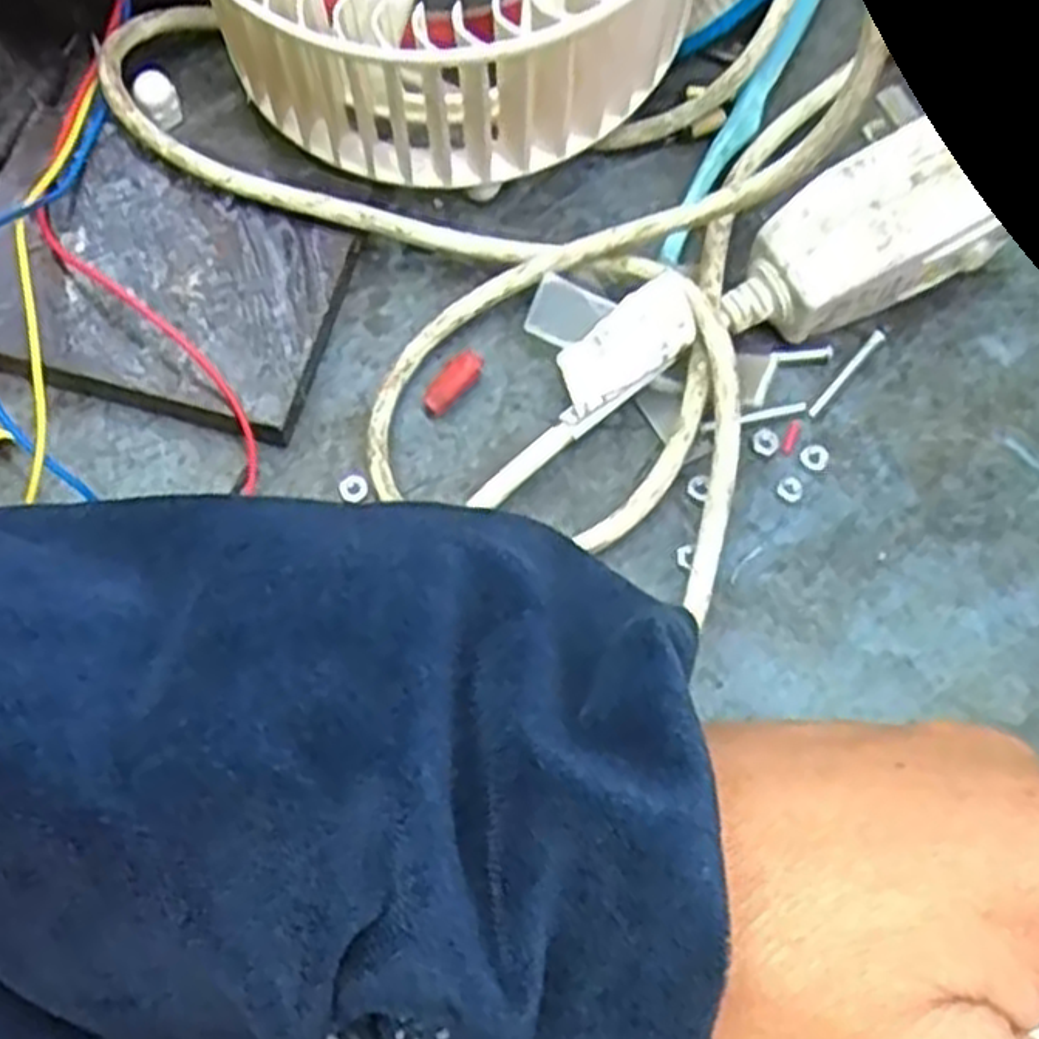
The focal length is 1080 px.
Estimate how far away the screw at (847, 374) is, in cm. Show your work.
Opposite edges: (885, 330), (808, 416)
Physical size ≈ 3.2 cm
Apparent size = √((885 − 808)² + (416 − 330)²) = 115 px
Distance = focal length × physical size ÷ apparent size = 1080 × 3.2 ÷ 115 = 30.1 cm
